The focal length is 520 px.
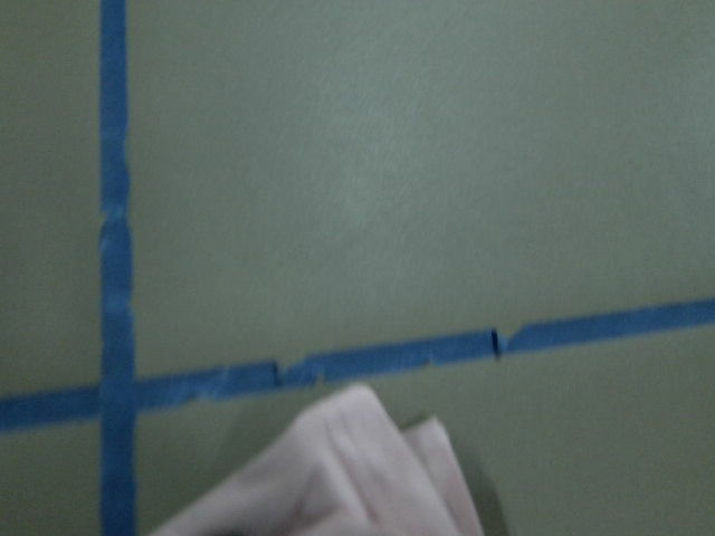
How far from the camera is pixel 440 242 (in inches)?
7.83

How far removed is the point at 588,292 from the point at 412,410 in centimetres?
8.7

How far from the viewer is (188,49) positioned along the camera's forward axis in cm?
21.3

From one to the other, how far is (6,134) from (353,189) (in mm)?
126

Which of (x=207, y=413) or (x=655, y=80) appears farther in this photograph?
(x=655, y=80)

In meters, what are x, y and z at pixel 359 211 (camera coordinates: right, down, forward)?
(0.000, -0.021, 0.198)

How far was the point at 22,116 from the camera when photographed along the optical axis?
18.8 centimetres

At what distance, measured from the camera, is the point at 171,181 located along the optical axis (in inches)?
7.42

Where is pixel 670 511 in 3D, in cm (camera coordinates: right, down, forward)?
(10.6, 8.4, 17.5)

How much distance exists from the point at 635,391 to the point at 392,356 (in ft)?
0.302

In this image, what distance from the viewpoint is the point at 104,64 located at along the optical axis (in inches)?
7.97

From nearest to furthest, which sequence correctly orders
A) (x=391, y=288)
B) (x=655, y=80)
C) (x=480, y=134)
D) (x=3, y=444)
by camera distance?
(x=3, y=444), (x=391, y=288), (x=480, y=134), (x=655, y=80)

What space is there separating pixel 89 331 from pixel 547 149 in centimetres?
19.3

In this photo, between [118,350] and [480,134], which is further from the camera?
[480,134]

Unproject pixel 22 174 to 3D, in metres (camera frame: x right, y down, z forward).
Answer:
(-0.117, -0.032, 0.179)

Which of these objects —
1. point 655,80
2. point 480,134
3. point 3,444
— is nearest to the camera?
point 3,444

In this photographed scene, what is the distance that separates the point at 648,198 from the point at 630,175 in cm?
1.2

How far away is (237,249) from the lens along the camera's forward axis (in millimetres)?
183

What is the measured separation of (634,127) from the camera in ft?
0.788

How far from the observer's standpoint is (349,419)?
0.164 m

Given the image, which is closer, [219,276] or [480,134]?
[219,276]

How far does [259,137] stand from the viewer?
0.664 ft

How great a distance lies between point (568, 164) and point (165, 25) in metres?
0.181
